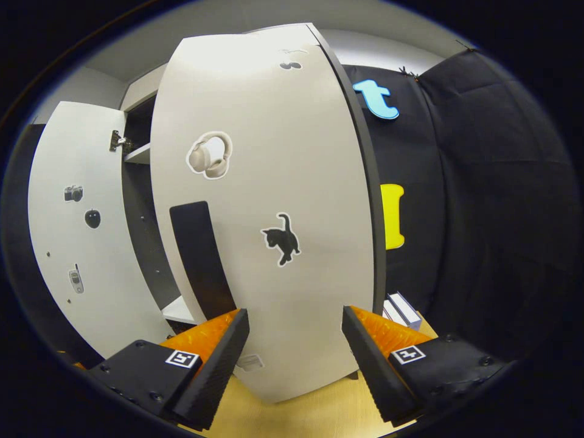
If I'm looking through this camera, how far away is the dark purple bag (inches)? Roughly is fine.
No dark purple bag visible

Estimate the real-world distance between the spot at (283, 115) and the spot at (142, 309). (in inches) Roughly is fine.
20in

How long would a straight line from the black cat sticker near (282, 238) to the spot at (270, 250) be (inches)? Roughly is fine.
1in

